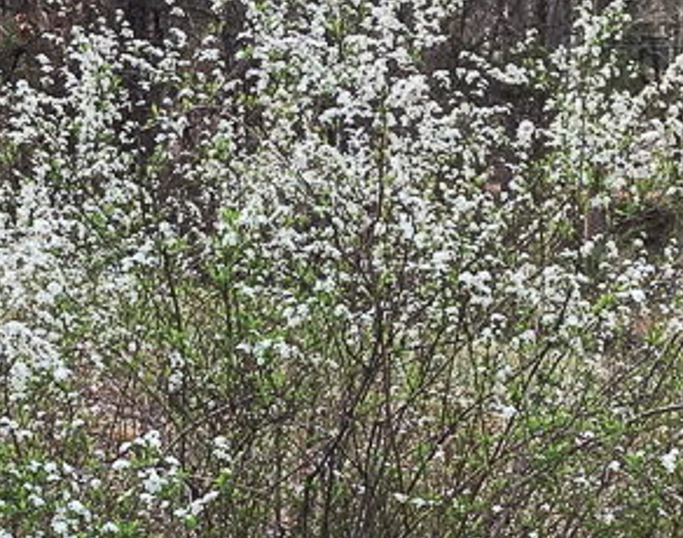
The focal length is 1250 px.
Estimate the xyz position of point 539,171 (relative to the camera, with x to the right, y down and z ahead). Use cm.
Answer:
(64, -31, 409)

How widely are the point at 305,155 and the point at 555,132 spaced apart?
85cm

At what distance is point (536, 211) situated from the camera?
154 inches

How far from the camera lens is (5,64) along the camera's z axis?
11.5m

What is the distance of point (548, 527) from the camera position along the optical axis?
3498 millimetres

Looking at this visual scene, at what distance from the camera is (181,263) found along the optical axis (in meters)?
3.77

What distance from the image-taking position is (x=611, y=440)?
323cm

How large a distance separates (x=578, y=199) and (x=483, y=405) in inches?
30.2

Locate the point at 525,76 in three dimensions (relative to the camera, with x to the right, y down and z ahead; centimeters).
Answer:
(57, -59, 394)

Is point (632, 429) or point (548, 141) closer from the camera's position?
point (632, 429)

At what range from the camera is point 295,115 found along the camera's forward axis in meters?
3.86

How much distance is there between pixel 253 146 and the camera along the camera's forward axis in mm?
4440

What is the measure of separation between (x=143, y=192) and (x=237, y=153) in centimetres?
68

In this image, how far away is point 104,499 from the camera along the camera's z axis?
3.15m

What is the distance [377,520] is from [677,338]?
1.12 m

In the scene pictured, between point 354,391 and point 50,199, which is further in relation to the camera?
point 50,199

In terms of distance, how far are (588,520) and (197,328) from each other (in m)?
1.24

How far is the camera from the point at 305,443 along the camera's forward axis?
3382 mm

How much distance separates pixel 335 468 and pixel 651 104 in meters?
2.13

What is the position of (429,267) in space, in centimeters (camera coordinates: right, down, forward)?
(23, 0, 332)

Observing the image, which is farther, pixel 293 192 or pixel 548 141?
pixel 548 141
